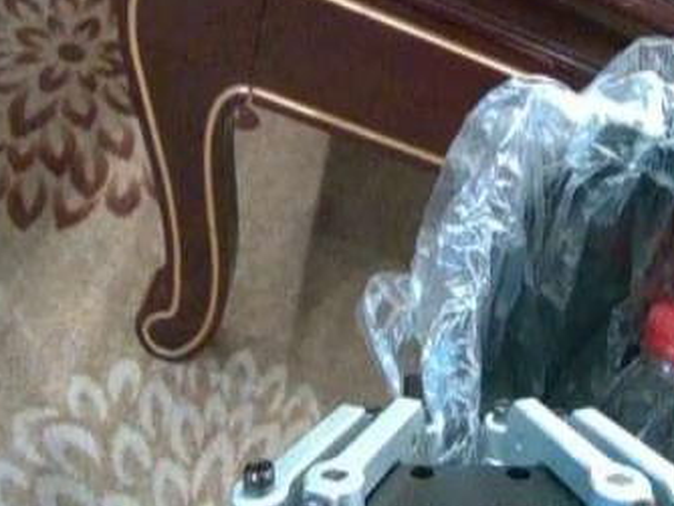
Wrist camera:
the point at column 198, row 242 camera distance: 27.8 in
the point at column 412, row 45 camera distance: 21.8 in
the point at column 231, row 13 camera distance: 22.2 in
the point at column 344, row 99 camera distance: 23.3 in
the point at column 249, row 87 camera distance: 23.5 in
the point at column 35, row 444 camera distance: 28.5 in
